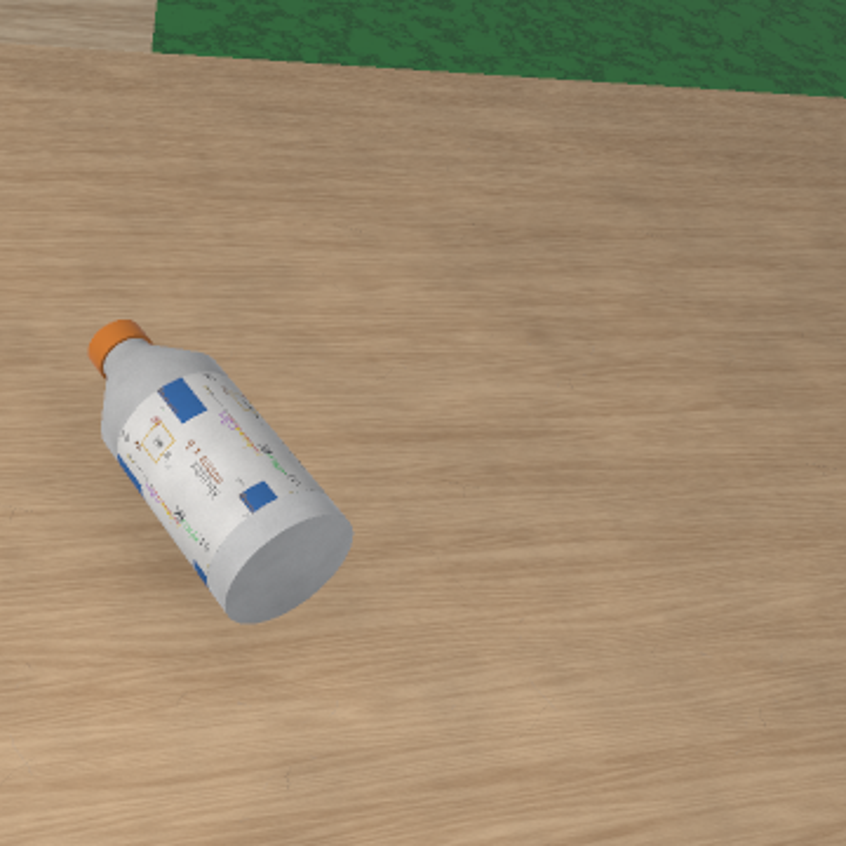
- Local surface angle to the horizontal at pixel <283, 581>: 90 degrees
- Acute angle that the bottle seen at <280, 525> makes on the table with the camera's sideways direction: 52 degrees
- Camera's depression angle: 40 degrees
